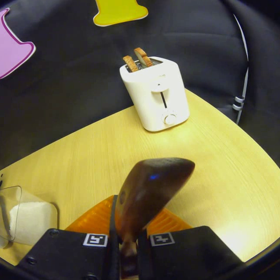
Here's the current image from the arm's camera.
Input: Now find how far the toaster near (158,92) is from the rice container near (26,220).
Output: 373 millimetres
Input: Please report the distance between the lens and the rice container near (26,220).
Output: 139 millimetres
Input: I want to know how far the toaster near (158,92) is from the camera.
Output: 258 millimetres
Input: Less than 300 millimetres between the lens and the spot at pixel (191,78)? True or false?
Output: False
Input: Distance of the spot at pixel (56,58) from the lens?
Output: 252 millimetres
Input: Judging from the image, how far is the spot at pixel (102,210) from the spot at pixel (114,229)?
Output: 30 millimetres
